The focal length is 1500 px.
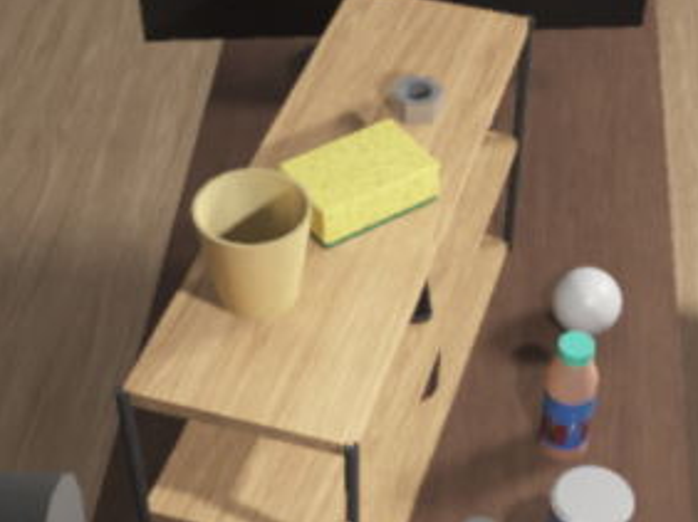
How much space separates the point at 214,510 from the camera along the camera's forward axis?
1127 mm

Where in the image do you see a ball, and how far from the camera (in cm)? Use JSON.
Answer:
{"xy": [585, 300], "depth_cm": 141.4}

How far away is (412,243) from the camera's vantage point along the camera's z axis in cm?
114.1

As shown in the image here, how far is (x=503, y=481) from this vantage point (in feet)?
4.37

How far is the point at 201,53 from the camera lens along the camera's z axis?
283.1 cm

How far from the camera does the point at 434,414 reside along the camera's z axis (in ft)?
4.50

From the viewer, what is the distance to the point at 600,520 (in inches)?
45.23

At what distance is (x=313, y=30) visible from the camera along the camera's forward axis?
5.505 ft

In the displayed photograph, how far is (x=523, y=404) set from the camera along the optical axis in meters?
1.40
